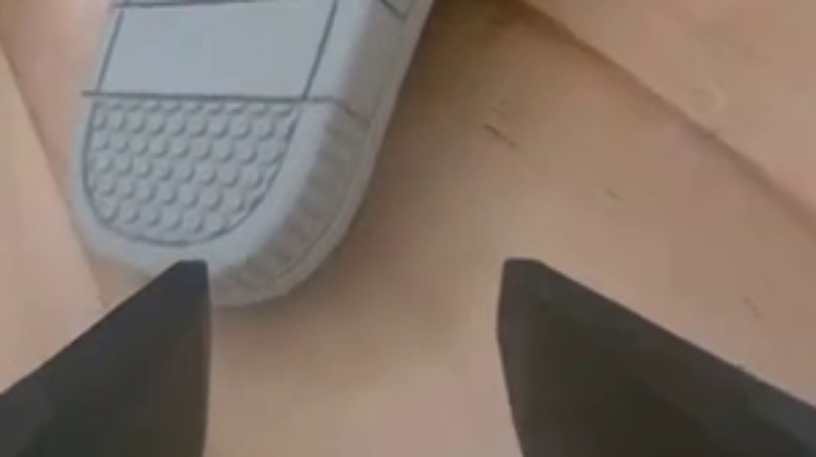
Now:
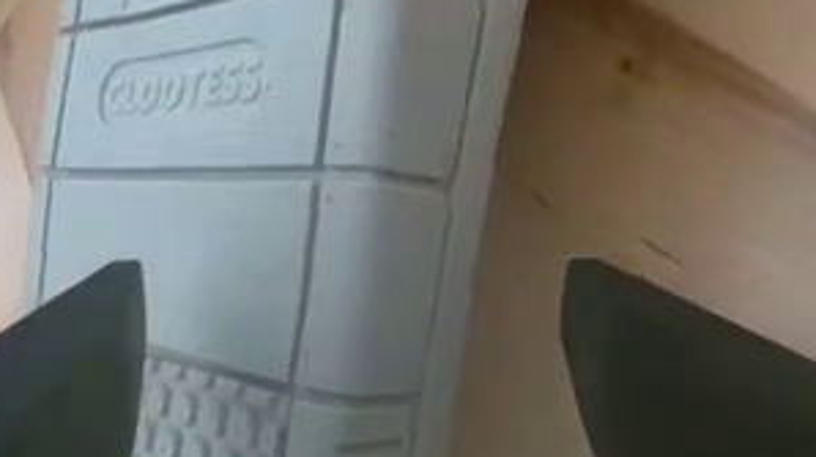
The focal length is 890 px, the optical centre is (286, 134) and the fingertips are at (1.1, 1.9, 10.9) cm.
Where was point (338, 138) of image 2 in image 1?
out of view
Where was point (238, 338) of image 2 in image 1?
[265, 81]
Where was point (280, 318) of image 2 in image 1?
[300, 67]
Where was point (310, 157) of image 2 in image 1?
out of view
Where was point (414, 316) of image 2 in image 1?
[376, 79]
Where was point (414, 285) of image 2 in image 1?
[379, 63]
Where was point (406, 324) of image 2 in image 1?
[372, 81]
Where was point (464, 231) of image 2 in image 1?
[405, 49]
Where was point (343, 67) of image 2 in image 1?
out of view
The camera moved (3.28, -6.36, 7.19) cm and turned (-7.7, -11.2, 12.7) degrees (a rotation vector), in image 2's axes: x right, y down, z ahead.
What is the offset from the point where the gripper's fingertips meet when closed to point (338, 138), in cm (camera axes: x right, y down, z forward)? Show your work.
Same point in image 1: out of view, so can't triangulate
Estimated depth ≈ 10.3 cm
Right of the camera = (x - centre x) × depth / focal length = (338 - 286) × 10.3 / 890 = 0.6 cm
Down from the camera = (y - centre y) × depth / focal length = (138 - 134) × 10.3 / 890 = 0.0 cm
Offset = (right, down, depth) - fingertips = (0.6, 0.0, 10.3) - (1.1, 1.9, 10.9) = (-0.5, -1.9, -0.6) cm
Between the fingers? no
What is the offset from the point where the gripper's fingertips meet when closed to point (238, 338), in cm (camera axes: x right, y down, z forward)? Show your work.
Same point in image 1: (265, 81)
Lens distortion: small
With the camera's turn undone = (265, 81) rotated by (7.7, 11.2, -12.7) degrees = (415, -55)
Parallax in y = -55 - 338 = -393 px
Pixels from centre = -55 - 134 = -189 px
Depth = (focal length × move down - pixels from centre × move ahead) / parallax = (890 × (-6.36) - (-189) × 7.19) / (-393) = (-5660.4 - (-1358.91)) / (-393) = -4301.49 / (-393) = 10.9 cm
Right of the camera = (x - centre x) × depth / focal length = (238 - 286) × 10.9 / 890 = -0.6 cm
Down from the camera = (y - centre y) × depth / focal length = (338 - 134) × 10.9 / 890 = 2.5 cm
Offset = (right, down, depth) - fingertips = (-0.6, 2.5, 10.9) - (1.1, 1.9, 10.9) = (-1.7, 0.6, 0.0) cm
Between the fingers? yes
